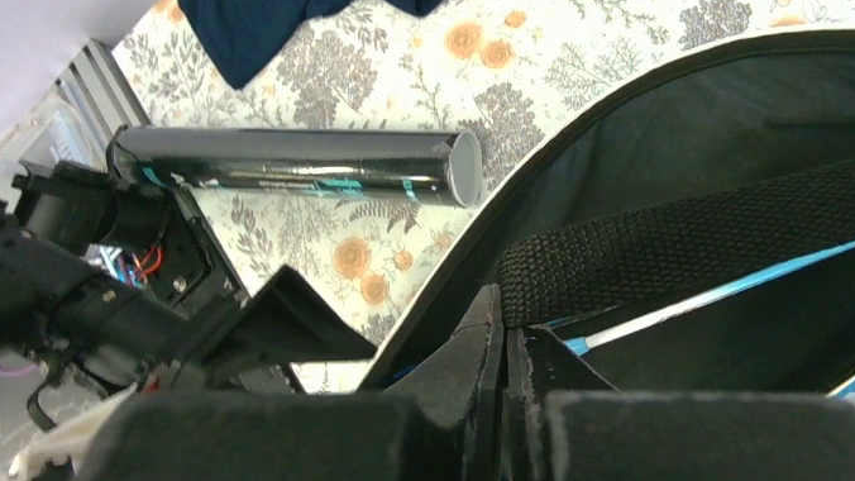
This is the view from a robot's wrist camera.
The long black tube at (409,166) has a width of 0.05 metres.
